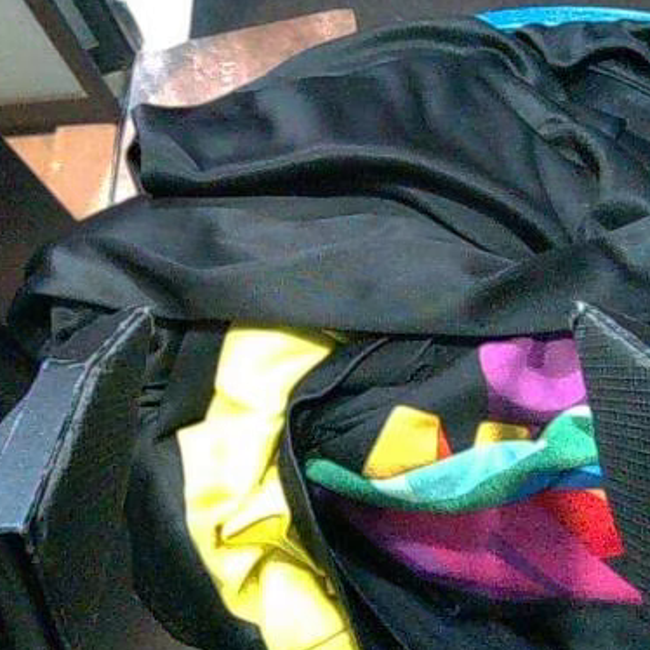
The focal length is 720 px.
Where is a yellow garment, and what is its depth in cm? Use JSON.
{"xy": [407, 444], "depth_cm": 18.8}
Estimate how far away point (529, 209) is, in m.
0.214
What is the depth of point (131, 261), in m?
0.227
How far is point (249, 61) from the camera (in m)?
1.103
